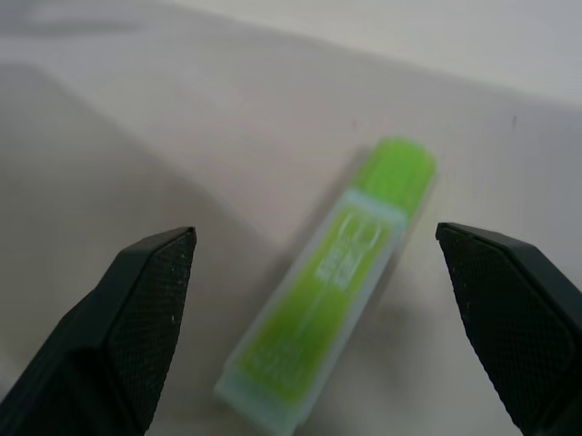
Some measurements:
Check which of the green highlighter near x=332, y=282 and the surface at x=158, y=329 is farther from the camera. The green highlighter near x=332, y=282
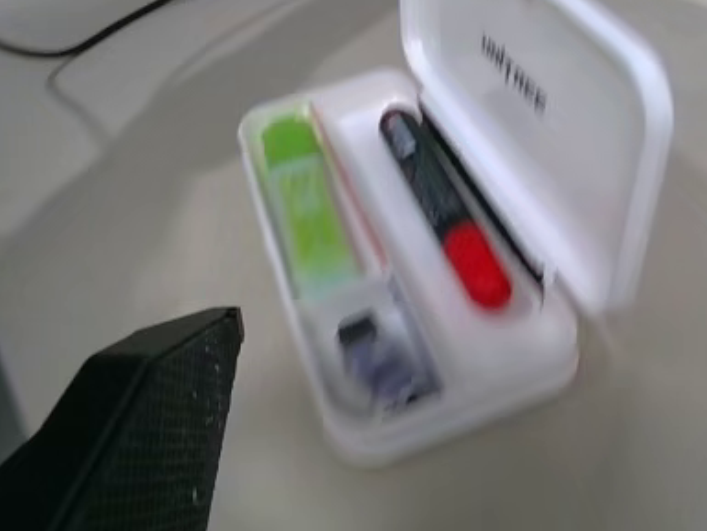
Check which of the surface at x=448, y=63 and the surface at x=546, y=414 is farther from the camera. The surface at x=448, y=63
